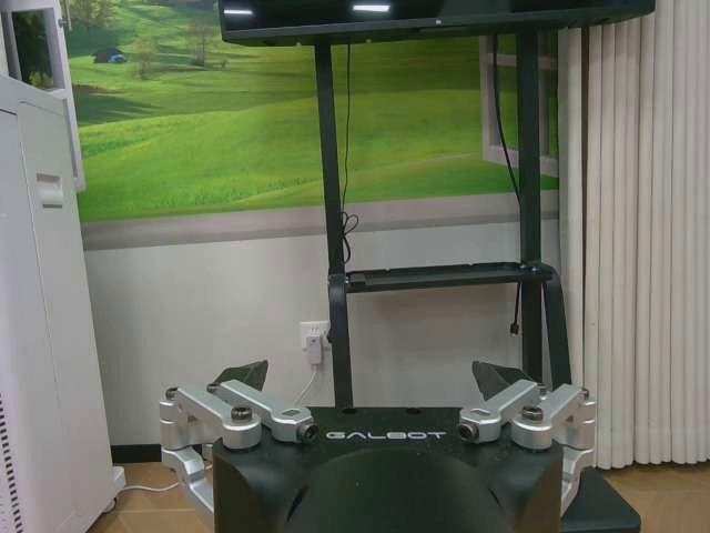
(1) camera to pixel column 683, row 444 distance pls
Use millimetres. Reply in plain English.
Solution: The distance between the lens and pixel column 683, row 444 is 1155 millimetres.
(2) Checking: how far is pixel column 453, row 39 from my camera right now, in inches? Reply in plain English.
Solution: The z-distance from the camera to pixel column 453, row 39 is 46.7 inches.
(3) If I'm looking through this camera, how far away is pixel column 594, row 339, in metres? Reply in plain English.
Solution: Seen from the camera, pixel column 594, row 339 lies at a depth of 1.136 metres.
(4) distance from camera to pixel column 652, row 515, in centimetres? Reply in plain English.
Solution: Pixel column 652, row 515 lies at roughly 102.0 centimetres from the camera.
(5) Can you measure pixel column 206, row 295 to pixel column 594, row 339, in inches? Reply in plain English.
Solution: The vector from pixel column 206, row 295 to pixel column 594, row 339 has a length of 42.9 inches.
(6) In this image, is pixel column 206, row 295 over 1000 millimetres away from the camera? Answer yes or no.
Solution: yes
